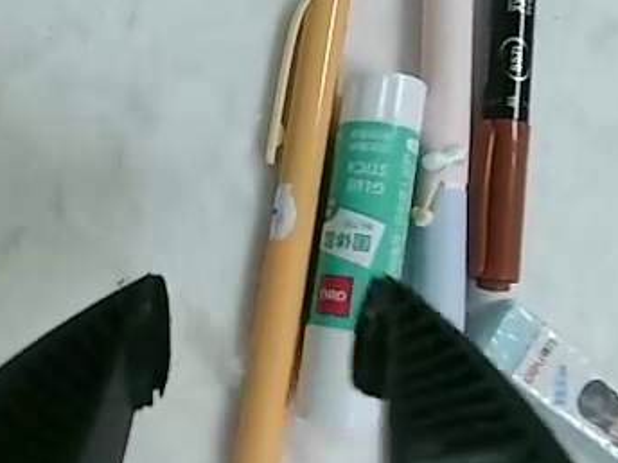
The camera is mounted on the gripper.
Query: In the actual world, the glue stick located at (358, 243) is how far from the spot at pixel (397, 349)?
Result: About 9.7 cm apart.
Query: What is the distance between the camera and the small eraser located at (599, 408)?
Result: Approximately 22.6 cm.
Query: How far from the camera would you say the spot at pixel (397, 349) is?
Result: The spot at pixel (397, 349) sits about 11.8 cm away.
